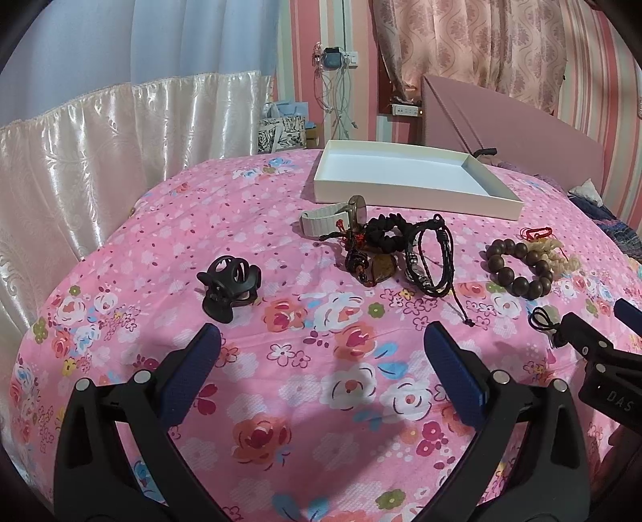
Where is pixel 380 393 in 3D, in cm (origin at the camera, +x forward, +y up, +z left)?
(13.9, -8.8, -3.8)

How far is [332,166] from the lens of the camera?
0.452 meters

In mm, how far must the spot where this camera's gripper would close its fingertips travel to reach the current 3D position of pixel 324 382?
51

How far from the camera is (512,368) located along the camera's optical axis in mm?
134

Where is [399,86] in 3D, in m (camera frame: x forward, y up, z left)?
(1.041, 0.904, -0.418)

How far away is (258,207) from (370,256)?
0.584ft

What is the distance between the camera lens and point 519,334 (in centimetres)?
15.8

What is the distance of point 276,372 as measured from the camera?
154 millimetres

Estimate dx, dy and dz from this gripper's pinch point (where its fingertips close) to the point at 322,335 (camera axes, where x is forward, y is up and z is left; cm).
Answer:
(4.7, -2.4, -0.2)

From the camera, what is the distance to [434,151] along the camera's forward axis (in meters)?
0.475

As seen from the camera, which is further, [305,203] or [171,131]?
[171,131]

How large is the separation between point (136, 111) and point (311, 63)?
3.422 feet

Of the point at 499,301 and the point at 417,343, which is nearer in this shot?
the point at 417,343

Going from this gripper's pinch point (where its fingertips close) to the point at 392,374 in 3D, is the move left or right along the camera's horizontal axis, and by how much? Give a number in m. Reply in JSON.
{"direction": "right", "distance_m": 0.048}

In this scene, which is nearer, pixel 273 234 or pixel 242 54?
pixel 273 234

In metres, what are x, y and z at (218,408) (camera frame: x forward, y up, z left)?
(0.131, -0.099, 0.067)

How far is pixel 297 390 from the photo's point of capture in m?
0.144

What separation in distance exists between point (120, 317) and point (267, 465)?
192 millimetres

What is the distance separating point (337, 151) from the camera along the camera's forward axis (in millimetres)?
507

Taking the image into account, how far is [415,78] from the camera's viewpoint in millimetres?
1014

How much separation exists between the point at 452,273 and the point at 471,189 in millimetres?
308

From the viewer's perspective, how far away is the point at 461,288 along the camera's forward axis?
207mm

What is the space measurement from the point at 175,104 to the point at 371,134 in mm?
1090

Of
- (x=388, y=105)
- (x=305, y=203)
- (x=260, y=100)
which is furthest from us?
(x=388, y=105)

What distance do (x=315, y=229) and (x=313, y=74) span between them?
121.4 centimetres

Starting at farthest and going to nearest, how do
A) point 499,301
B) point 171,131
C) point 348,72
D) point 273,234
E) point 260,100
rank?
point 348,72 > point 260,100 > point 171,131 > point 273,234 > point 499,301

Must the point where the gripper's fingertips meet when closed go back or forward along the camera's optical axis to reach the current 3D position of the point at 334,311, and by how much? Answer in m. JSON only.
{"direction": "forward", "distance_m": 0.065}
